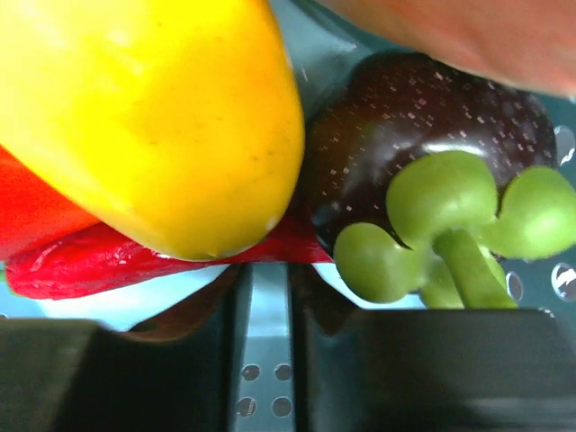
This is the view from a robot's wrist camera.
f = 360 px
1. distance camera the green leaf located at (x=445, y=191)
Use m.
approximately 0.067 metres
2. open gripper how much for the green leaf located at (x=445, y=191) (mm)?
approximately 21 millimetres
